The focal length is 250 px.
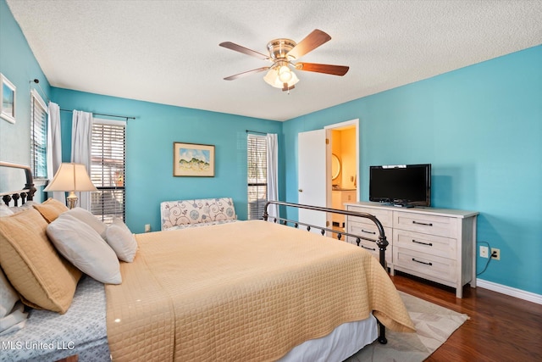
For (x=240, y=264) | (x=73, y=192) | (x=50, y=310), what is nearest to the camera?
(x=50, y=310)

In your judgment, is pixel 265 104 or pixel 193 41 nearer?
pixel 193 41

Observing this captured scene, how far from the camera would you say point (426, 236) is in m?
2.76

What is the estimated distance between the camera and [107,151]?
3.78m

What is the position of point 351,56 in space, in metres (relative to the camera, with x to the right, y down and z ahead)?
(0.82, -1.28, 2.56)

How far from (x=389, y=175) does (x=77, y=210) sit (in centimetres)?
330

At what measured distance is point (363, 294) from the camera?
63.8 inches

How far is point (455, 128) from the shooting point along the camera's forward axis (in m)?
2.95

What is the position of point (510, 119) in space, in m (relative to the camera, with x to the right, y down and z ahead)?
(2.45, -0.63, 2.55)

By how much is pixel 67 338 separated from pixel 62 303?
0.15 m

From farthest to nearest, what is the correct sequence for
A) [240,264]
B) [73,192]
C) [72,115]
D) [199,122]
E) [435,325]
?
[199,122] → [72,115] → [73,192] → [435,325] → [240,264]

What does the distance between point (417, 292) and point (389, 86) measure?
2.61 metres

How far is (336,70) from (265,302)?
1.95 metres

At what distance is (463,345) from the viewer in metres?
1.81

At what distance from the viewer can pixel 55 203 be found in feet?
5.72

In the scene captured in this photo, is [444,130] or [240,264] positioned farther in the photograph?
[444,130]

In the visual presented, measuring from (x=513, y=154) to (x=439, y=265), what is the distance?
1.35 m

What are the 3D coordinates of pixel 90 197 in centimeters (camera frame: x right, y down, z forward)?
(-258, 24, 355)

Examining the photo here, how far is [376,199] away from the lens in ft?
11.3

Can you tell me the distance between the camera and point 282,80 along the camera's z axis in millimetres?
2203

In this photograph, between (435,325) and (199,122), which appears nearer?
(435,325)

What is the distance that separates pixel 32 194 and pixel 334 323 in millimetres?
2379

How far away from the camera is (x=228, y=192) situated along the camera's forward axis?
480 cm
